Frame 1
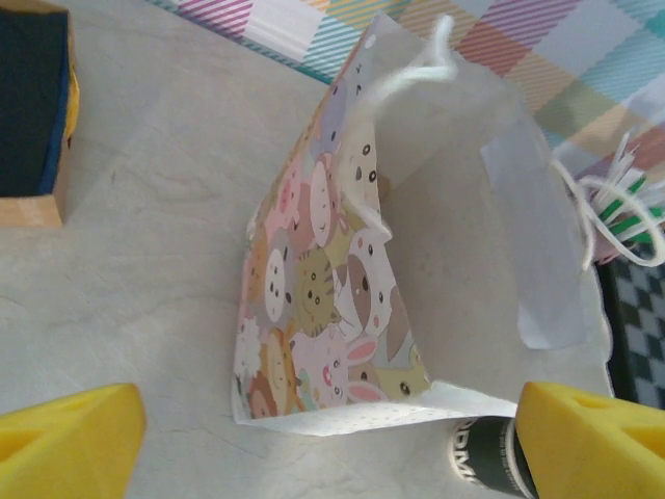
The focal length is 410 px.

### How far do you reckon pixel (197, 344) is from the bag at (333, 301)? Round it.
Roughly 21 cm in a straight line.

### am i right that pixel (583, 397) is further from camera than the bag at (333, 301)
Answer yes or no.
No.

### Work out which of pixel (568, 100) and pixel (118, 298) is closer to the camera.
Pixel (118, 298) is closer.

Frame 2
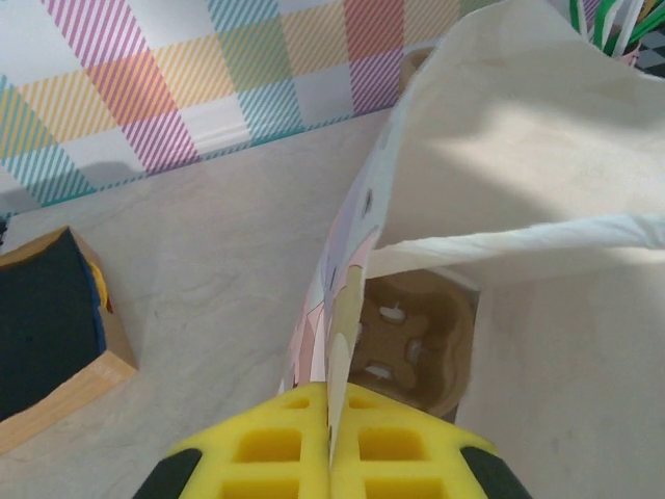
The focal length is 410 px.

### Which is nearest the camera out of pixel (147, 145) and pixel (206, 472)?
That would be pixel (206, 472).

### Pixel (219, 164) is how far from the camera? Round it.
I'd say 63 cm.

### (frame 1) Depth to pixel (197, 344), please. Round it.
Maybe 38 cm.

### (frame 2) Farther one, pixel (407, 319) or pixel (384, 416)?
I'd go with pixel (407, 319).

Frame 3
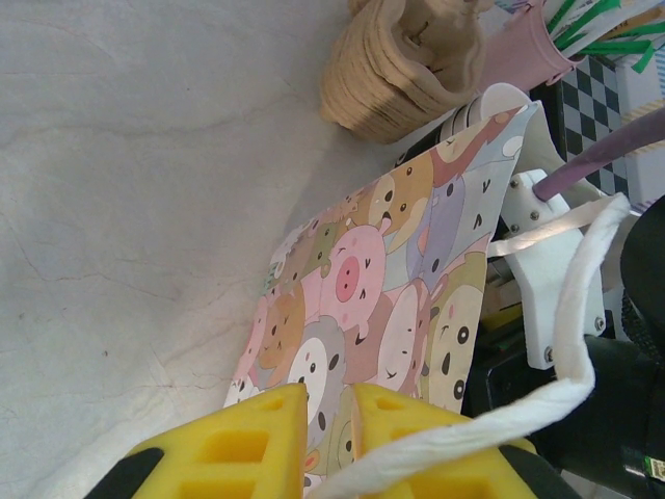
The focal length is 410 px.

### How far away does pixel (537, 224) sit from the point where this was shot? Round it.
It's roughly 16 cm from the lens.

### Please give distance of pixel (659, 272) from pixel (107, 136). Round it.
About 36 cm apart.

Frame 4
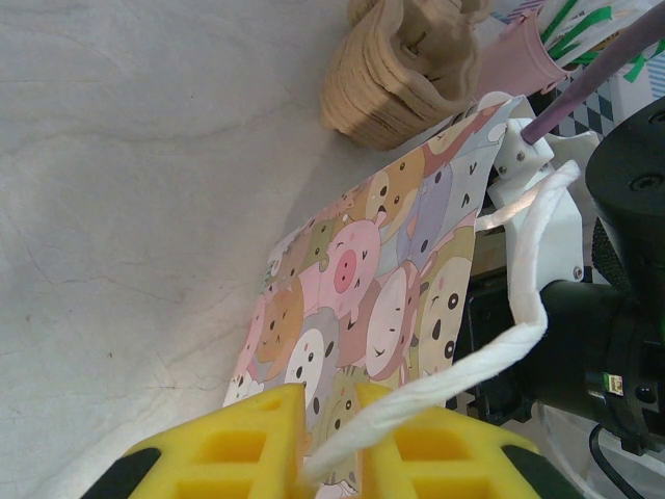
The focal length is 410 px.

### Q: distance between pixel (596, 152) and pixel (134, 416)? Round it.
Looks like 33 cm.

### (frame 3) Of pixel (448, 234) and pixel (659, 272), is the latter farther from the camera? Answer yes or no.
No.

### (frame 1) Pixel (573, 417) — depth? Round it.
Depth: 7 cm.

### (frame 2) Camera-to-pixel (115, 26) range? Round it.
Roughly 50 cm from the viewpoint.

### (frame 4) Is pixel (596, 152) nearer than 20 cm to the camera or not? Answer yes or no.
Yes.

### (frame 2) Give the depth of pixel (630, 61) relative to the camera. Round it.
It's about 49 cm away.

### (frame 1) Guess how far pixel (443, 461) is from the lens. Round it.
The camera is 44 cm from pixel (443, 461).

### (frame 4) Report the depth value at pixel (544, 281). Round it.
The camera is 18 cm from pixel (544, 281).

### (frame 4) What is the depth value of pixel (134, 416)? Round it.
I'd say 31 cm.

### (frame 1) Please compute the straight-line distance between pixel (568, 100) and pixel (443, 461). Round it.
Roughly 53 cm.

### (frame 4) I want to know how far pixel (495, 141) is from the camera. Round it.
It's about 15 cm away.

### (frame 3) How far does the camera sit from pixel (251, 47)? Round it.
Close to 41 cm.

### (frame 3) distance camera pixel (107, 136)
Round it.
The camera is 33 cm from pixel (107, 136).

